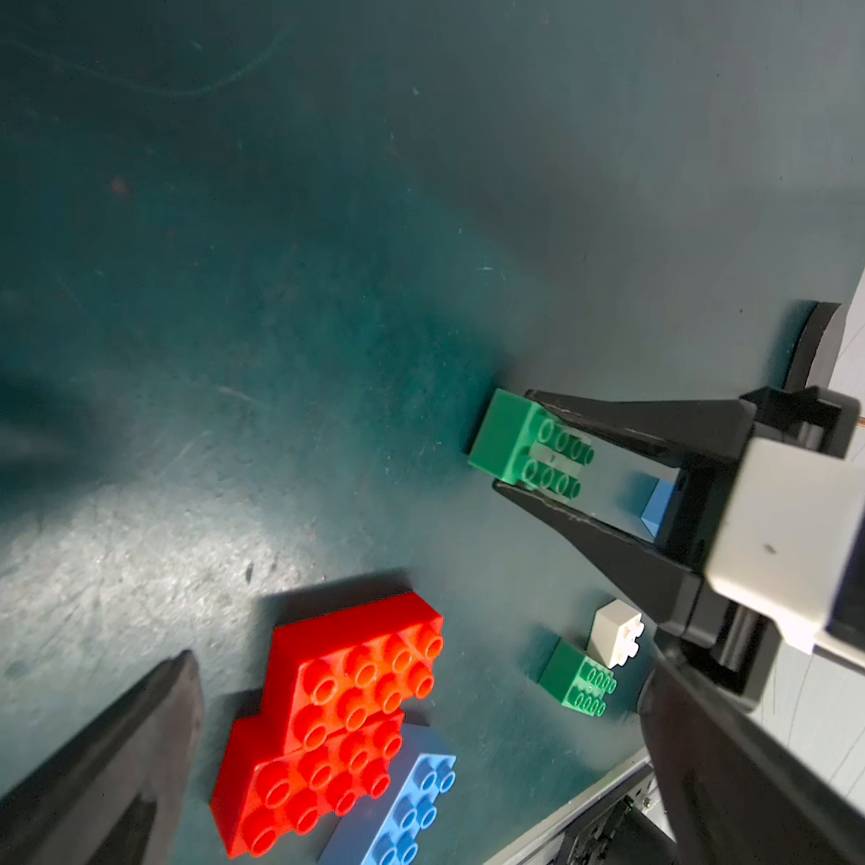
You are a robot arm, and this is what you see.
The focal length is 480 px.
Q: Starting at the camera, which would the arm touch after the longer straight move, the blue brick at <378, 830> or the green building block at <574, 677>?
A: the green building block
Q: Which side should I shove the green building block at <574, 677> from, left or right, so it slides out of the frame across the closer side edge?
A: left
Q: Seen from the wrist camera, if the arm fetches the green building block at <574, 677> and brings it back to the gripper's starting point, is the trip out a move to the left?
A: no
